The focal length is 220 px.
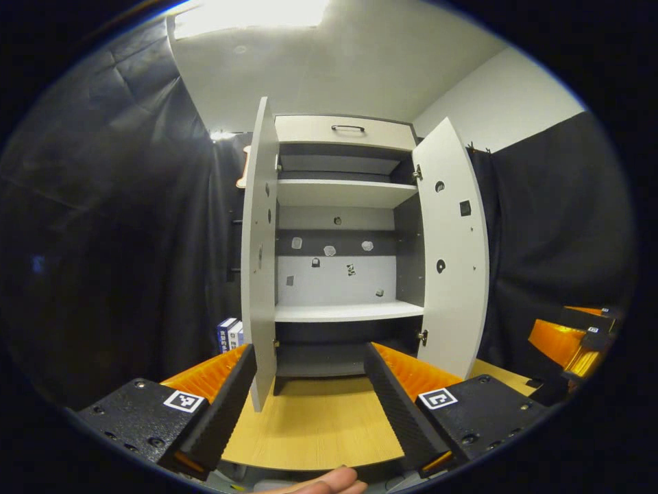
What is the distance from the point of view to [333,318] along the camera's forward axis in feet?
1.88

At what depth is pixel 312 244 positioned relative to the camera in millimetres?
856

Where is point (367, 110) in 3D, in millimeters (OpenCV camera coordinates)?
(386, -1398, 1604)

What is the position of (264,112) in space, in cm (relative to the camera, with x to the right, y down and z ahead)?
(-13.3, -33.9, 38.2)

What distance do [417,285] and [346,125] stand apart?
2.090ft

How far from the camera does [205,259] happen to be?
34.73 inches

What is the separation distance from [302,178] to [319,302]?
57.6cm

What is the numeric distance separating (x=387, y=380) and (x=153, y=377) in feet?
2.78

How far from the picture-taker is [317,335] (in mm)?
807

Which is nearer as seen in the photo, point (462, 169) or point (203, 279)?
point (462, 169)

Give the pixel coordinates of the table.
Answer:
(314, 429)

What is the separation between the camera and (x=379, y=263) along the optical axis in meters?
0.88

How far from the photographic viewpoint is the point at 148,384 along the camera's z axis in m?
0.06

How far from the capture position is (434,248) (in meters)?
0.56

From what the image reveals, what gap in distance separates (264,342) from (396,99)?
2.13m

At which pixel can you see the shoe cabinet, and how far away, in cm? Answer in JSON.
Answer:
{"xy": [342, 130], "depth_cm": 61.7}

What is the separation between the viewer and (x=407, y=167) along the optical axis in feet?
2.27

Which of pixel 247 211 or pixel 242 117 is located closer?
pixel 247 211

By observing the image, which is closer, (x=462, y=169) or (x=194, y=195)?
(x=462, y=169)
